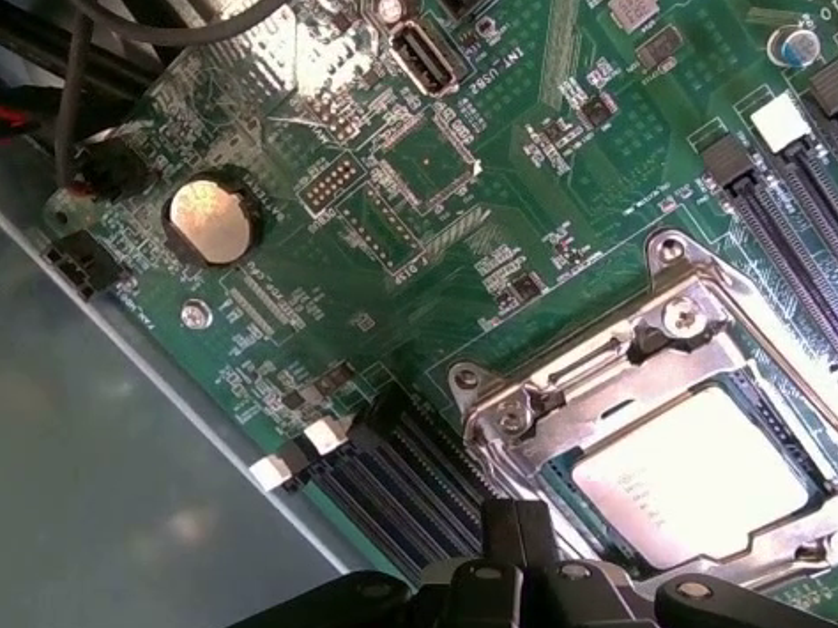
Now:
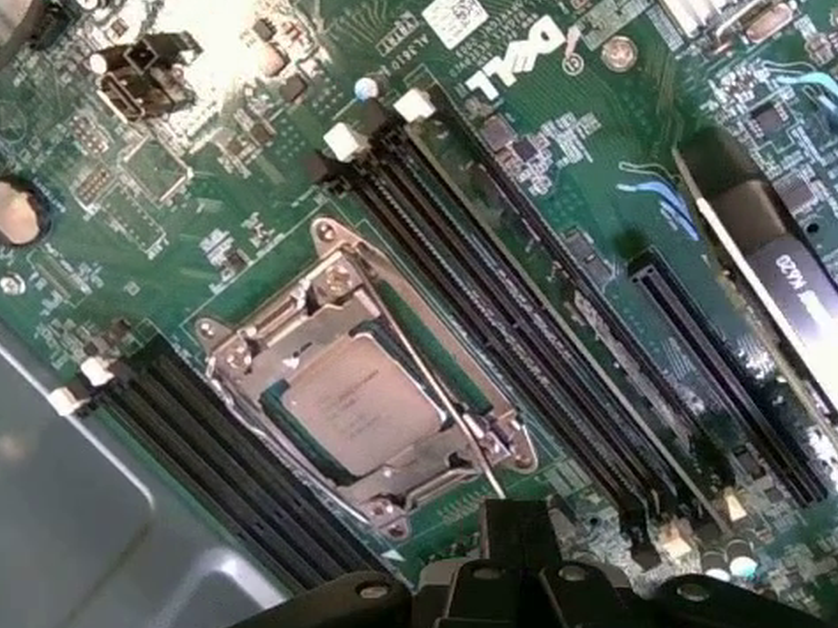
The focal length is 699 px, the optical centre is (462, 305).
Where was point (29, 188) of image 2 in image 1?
[239, 188]
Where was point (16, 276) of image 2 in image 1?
[202, 305]
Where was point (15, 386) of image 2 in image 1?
[190, 449]
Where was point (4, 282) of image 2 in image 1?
[186, 312]
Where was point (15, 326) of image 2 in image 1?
[190, 369]
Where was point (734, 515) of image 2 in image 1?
out of view
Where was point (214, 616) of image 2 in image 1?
out of view
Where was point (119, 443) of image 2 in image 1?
[317, 517]
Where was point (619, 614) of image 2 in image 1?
on the gripper
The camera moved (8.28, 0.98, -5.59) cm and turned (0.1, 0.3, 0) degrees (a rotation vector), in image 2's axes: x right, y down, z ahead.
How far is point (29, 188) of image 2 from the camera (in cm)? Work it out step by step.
Same point in image 1: (239, 188)
Lens distortion: small
With the camera's turn undone = (239, 188) rotated by (-0.1, -0.3, 0) degrees = (235, 189)
Parallax in x = 235 − 29 = 206 px
Pixels from centre = 235 − 462 = -227 px
Depth = (focal length × move right − pixels from centre × move ahead) ÷ parallax = (699 × 8.28 − (-227) × (-5.59)) ÷ 206 = (5787.72 − 1268.93) ÷ 206 = 4518.79 ÷ 206 = 21.9 cm
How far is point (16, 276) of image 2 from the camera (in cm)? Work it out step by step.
Same point in image 1: (202, 305)
Lens distortion: small
With the camera's turn undone = (202, 305) rotated by (-0.1, -0.3, 0) degrees = (198, 306)
Parallax in x = 198 − 16 = 182 px
Pixels from centre = 198 − 462 = -264 px
Depth = (focal length × move right − pixels from centre × move ahead) ÷ parallax = (699 × 8.28 − (-264) × (-5.59)) ÷ 182 = (5787.72 − 1475.76) ÷ 182 = 4311.96 ÷ 182 = 23.7 cm
